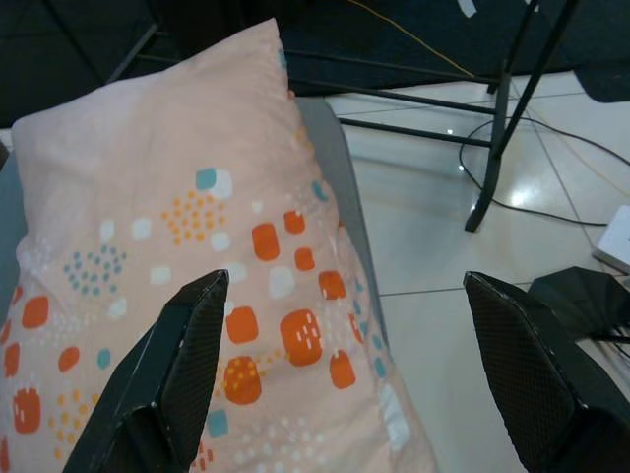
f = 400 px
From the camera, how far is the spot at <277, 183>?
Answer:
39.2 cm.
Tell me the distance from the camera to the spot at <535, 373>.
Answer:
7.8 cm.
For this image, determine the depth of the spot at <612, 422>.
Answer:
6.6 cm.
